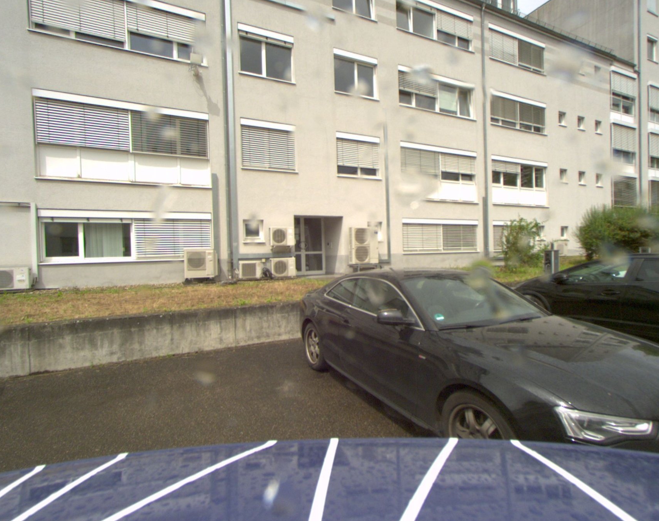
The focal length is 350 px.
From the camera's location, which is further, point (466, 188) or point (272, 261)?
point (466, 188)

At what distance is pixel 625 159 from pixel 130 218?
2657cm

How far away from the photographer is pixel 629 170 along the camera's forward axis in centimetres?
2130

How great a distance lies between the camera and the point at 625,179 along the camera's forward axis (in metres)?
21.1

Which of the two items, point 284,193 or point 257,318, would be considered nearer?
point 257,318

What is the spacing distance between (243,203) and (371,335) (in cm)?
906

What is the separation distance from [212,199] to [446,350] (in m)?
9.61

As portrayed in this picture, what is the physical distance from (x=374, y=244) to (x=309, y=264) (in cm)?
421

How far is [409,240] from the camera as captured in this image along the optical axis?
14208 mm

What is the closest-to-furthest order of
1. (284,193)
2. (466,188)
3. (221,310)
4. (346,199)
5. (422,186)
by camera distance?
(221,310)
(284,193)
(346,199)
(422,186)
(466,188)

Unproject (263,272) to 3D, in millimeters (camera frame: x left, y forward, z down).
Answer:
(2118, 11467, 387)

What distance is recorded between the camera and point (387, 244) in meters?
13.6

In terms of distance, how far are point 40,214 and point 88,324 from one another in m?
5.67

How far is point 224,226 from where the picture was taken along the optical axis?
11.1 meters

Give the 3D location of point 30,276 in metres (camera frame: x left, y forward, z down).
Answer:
(7.53, 9.02, 0.41)

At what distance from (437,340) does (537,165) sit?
18351 millimetres

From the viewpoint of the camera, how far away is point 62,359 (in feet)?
15.9

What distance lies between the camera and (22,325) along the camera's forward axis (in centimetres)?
547

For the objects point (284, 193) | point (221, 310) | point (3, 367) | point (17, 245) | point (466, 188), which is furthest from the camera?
point (466, 188)

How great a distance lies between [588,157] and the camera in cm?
1938

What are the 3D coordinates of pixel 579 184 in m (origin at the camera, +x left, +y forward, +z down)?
(-13.66, 19.00, -4.13)

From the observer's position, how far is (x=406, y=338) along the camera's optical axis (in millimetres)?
2888

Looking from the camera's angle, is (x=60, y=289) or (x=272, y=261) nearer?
(x=60, y=289)
